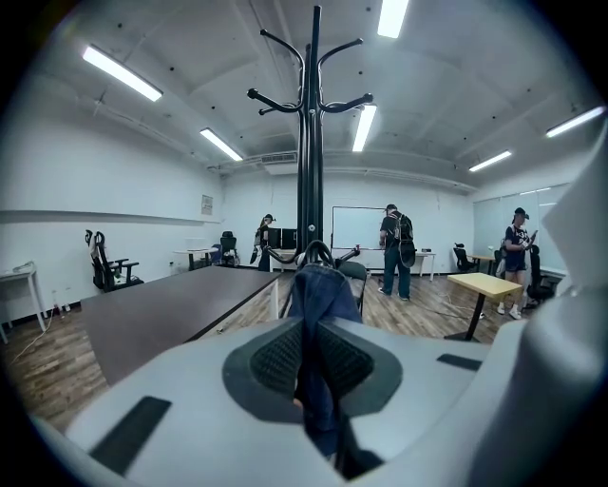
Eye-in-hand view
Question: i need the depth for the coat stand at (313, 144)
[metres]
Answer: 0.24 m

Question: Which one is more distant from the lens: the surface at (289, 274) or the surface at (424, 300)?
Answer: the surface at (289, 274)

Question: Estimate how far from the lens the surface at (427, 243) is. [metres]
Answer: 3.14 m

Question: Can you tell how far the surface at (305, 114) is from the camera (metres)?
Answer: 0.24 m

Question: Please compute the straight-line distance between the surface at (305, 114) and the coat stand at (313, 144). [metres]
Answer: 0.08 m

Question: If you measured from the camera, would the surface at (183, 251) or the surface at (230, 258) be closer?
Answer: the surface at (183, 251)

